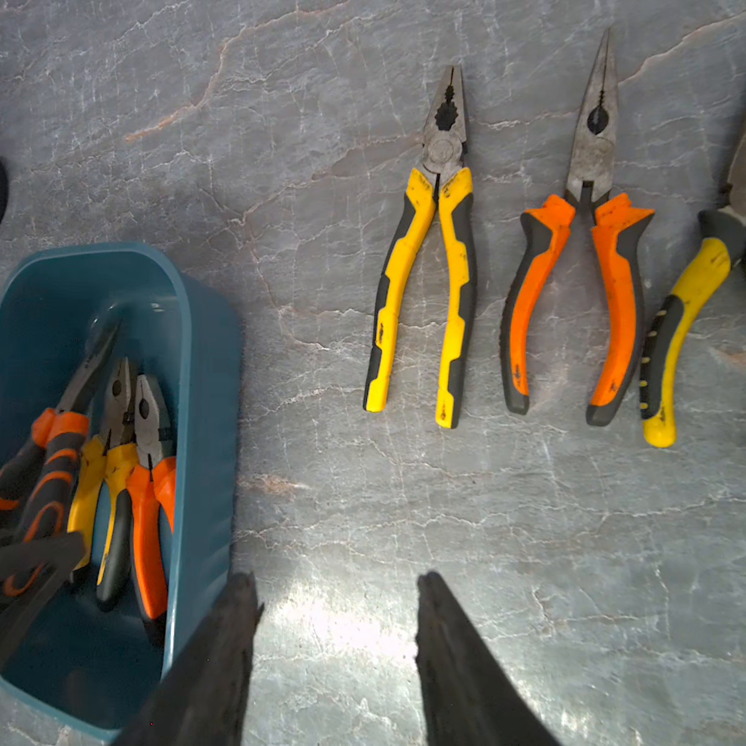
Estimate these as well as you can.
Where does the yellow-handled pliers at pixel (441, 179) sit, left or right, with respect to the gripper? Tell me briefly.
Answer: To reach the yellow-handled pliers at pixel (441, 179), the hand has to go right.
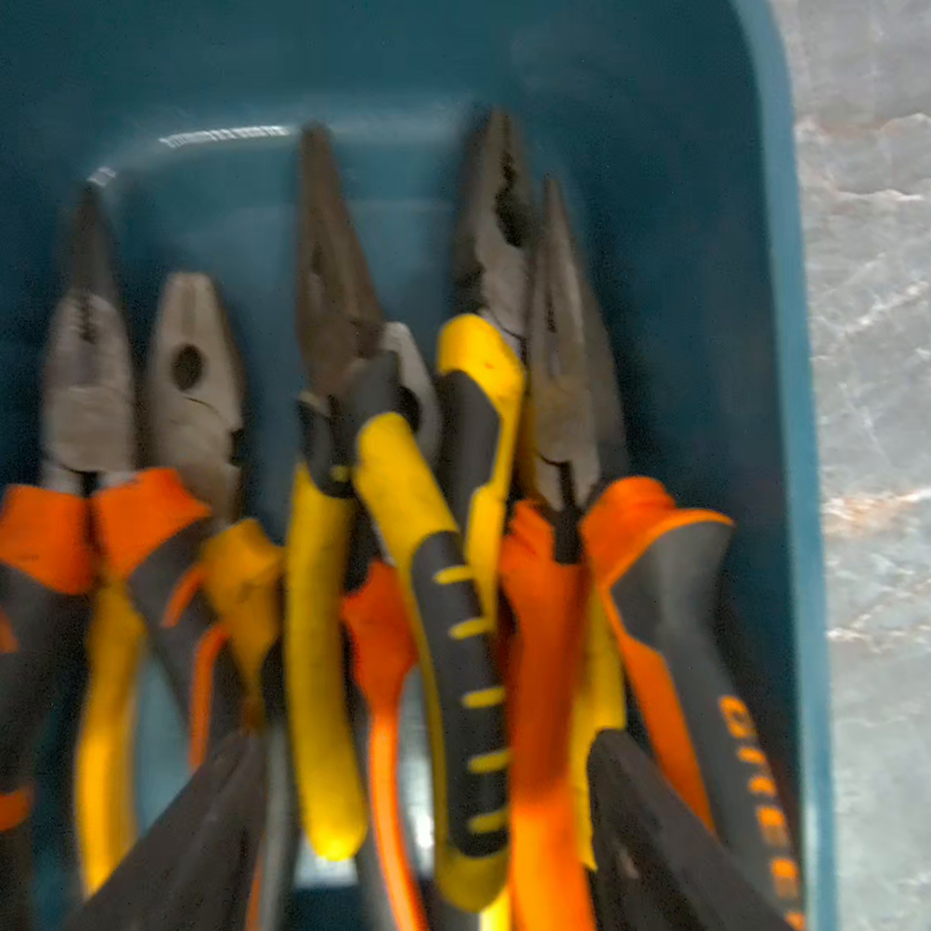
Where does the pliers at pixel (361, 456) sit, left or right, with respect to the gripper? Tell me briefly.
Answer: To reach the pliers at pixel (361, 456), the hand has to go left.
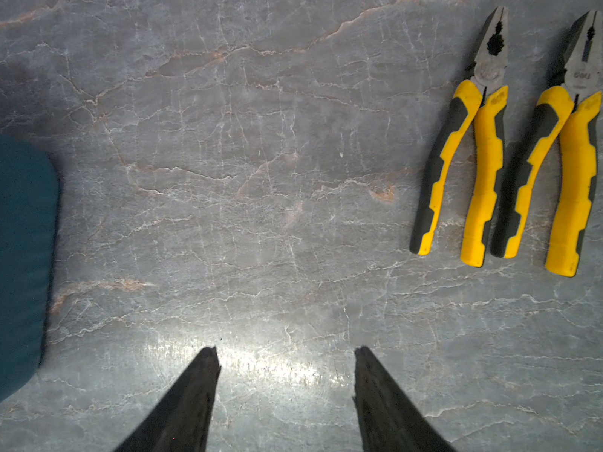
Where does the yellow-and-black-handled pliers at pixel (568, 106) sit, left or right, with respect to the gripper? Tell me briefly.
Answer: To reach the yellow-and-black-handled pliers at pixel (568, 106), the hand has to go right.
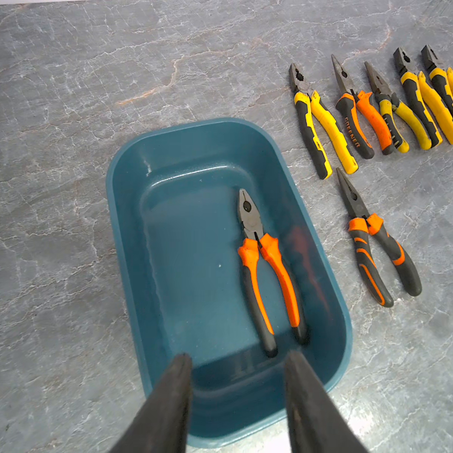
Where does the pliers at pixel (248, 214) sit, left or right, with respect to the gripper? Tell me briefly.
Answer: To reach the pliers at pixel (248, 214), the hand has to go right.
